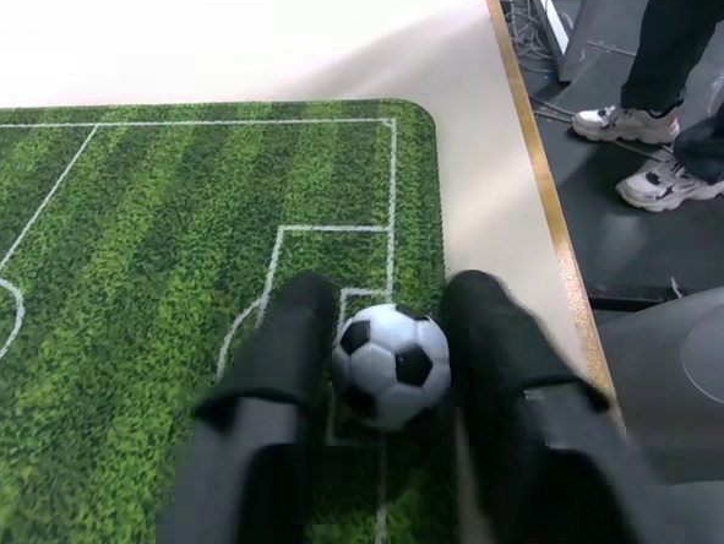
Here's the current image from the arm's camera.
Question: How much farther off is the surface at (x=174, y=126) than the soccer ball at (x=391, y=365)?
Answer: 9.3 cm

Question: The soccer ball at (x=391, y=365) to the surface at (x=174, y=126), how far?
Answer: 13.7 cm

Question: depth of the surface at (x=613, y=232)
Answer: 96.6 cm

